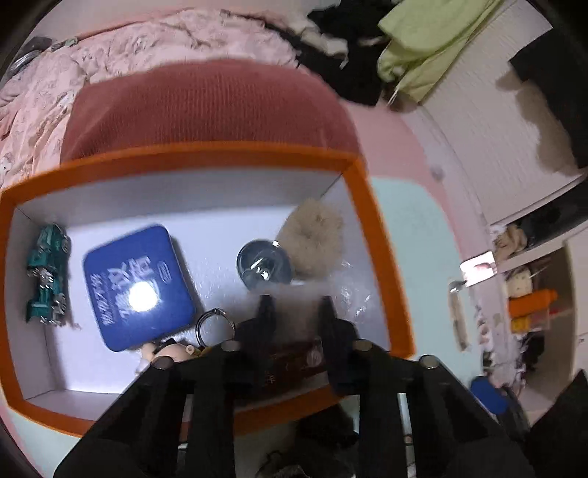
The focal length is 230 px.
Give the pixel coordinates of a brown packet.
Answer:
(294,359)

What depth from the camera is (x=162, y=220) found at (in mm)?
140

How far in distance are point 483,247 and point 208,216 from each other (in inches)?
34.02

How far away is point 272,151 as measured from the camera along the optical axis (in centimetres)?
11.3

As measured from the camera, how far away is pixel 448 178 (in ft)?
2.27

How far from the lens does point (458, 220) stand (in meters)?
0.68

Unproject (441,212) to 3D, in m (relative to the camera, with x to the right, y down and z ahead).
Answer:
(0.214, -0.047, 0.274)

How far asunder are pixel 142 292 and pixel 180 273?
0.03 meters

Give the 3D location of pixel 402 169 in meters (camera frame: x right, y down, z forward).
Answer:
(0.341, -0.237, 0.616)

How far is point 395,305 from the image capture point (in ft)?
0.38

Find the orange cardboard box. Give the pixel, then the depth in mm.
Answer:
(382, 257), 124 mm

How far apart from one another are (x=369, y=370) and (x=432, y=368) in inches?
0.95

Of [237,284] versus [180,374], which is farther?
[237,284]

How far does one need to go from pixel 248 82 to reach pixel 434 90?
2.944ft

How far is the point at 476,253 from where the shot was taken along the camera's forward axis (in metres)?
0.62

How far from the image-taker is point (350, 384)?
0.07m

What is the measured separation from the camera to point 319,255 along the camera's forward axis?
14.1cm

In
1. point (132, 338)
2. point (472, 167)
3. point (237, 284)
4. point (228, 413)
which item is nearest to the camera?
point (228, 413)

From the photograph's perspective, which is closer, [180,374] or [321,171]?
[180,374]
